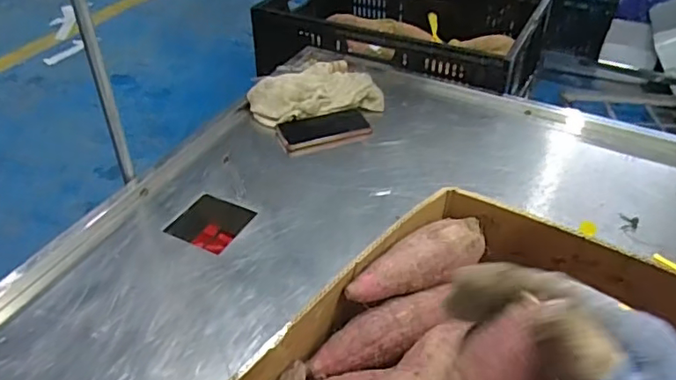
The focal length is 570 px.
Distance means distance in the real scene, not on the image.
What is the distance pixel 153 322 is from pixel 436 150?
0.537m

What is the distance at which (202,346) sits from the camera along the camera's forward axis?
0.669 metres

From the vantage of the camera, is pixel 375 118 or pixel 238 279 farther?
pixel 375 118

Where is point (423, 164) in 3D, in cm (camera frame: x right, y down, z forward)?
(14.4, -4.4, 95.1)

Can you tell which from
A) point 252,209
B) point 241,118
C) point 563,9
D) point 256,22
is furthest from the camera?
point 563,9

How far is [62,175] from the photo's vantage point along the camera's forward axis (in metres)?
1.958

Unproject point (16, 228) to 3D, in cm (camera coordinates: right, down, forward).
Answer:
(-110.3, 13.1, 194.5)

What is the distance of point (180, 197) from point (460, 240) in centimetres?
49.2

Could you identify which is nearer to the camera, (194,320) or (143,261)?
(194,320)

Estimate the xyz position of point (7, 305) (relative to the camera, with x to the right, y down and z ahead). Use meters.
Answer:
(-0.412, 0.144, 0.708)

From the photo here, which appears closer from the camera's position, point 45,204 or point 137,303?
point 137,303

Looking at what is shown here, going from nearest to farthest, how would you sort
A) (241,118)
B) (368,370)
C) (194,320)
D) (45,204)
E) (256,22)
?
(368,370), (194,320), (241,118), (256,22), (45,204)

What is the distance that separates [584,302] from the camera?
0.237 m

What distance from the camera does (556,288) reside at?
24.4 centimetres

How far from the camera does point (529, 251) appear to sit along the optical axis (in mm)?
558

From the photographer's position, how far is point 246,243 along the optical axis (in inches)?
31.41

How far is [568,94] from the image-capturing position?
2588 mm

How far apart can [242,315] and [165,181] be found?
0.972ft

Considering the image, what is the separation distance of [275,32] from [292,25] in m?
0.044

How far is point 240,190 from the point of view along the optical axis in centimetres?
88.8

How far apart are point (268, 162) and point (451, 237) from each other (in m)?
0.472

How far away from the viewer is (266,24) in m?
1.253

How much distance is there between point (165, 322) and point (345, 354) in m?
0.304
